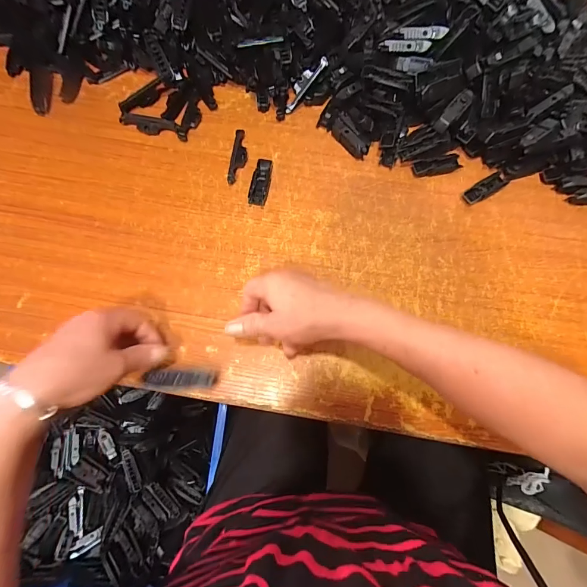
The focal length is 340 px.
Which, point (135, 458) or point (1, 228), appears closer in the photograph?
point (1, 228)

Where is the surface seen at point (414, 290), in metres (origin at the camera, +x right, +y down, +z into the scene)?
(0.146, -0.003, 0.411)

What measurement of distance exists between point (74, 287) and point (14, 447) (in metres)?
0.207

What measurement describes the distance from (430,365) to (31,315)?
0.430 metres

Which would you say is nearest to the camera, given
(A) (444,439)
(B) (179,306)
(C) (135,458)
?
(A) (444,439)

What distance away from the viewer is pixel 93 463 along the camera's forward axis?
0.625 m

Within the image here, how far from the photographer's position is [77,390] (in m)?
0.272

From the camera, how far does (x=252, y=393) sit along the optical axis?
37.4 centimetres

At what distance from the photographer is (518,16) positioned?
42.1 cm

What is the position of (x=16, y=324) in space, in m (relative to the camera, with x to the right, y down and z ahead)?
(-0.319, 0.036, 0.391)

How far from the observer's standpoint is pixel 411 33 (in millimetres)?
431

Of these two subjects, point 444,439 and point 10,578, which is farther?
point 444,439

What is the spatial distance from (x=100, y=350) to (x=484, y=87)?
1.789 feet

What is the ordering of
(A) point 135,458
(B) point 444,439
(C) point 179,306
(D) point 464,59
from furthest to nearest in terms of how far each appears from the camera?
(A) point 135,458 > (D) point 464,59 > (C) point 179,306 > (B) point 444,439

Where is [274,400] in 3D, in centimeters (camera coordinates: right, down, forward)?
(-2.1, 11.8, 37.1)

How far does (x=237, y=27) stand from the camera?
0.461 meters

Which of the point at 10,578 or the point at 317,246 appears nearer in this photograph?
the point at 10,578

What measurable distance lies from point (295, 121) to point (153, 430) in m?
0.610

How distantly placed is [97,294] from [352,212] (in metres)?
0.330

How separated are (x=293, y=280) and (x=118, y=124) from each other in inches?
14.41

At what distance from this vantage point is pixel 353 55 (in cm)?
46.8

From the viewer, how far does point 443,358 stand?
0.256 metres

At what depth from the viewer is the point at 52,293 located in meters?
0.400
